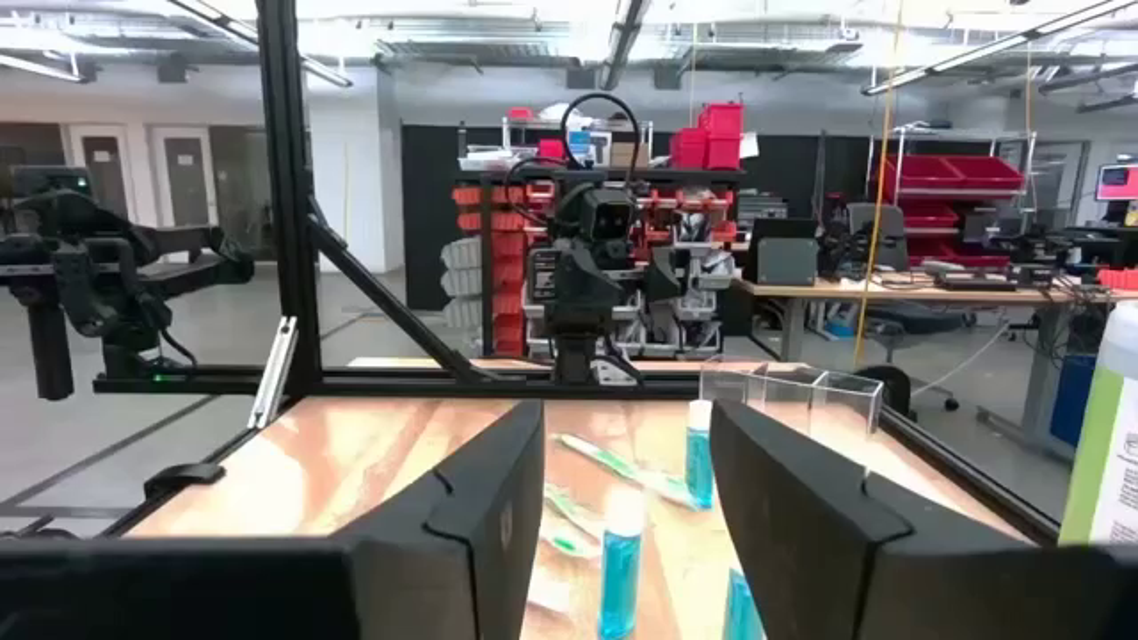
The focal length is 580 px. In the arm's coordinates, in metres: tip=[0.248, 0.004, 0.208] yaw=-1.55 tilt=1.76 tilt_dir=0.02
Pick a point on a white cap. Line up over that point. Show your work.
White cap: at (694, 418)
Spot straight below the gripper: below the image
Offset right in the image ≈ 0.097 m
Offset up in the image ≈ 0.364 m
Image right, in the arm's axes = (cos(yaw), sin(yaw)) = (cos(-1.55), sin(-1.55)) = (0.021, -1.000)
Image up, in the arm's axes = (-sin(yaw), cos(yaw)) = (1.000, 0.021)
Move = offset right · image right + offset up · image up = 0.097 · (0.021, -1.000) + 0.364 · (1.000, 0.021) = (0.366, -0.089) m
New position = tip + move = (0.248, 0.004) + (0.366, -0.089) = (0.614, -0.085) m
Length of the move = √(0.366² + (-0.089)²) = 0.377 m
Already lined up (within 0.02 m)? 0.377 ≥ 0.02, so no
